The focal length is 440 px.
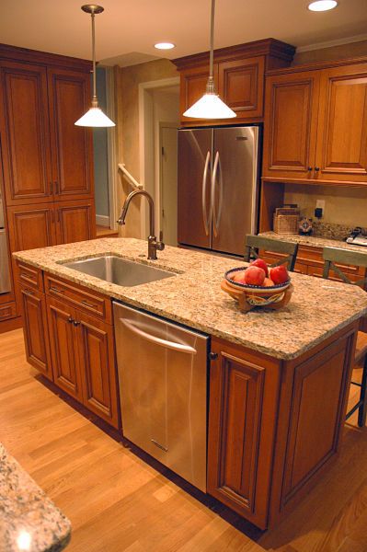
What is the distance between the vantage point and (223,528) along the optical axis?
6.16ft

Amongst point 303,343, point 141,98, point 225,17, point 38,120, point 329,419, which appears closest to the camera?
point 303,343

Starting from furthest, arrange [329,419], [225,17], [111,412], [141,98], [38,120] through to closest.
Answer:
[141,98] > [38,120] > [225,17] > [111,412] > [329,419]

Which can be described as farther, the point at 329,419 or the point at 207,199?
the point at 207,199

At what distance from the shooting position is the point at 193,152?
4090 millimetres

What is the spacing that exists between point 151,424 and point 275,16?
2.59 metres

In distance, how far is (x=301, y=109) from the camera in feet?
11.3

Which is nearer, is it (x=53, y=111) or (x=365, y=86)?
(x=365, y=86)

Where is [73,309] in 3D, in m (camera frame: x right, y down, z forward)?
(-0.63, 0.19, 2.50)

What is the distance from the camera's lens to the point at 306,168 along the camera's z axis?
3520 millimetres

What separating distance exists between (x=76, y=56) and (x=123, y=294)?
2.83 metres

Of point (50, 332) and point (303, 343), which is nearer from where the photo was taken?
point (303, 343)

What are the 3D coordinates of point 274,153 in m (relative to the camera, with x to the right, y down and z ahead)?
(0.75, -1.01, 3.64)

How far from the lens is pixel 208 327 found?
1.70 m

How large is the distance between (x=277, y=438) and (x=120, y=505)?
856 mm

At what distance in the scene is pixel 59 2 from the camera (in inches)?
102

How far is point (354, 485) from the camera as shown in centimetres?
213

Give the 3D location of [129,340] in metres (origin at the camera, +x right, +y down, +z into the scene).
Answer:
(-0.26, 0.31, 2.14)

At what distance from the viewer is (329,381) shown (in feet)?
6.29

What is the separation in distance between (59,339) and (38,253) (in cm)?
62

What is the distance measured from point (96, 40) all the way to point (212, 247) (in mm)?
1959

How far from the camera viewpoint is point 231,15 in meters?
2.80

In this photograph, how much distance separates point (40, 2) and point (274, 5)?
54.1 inches
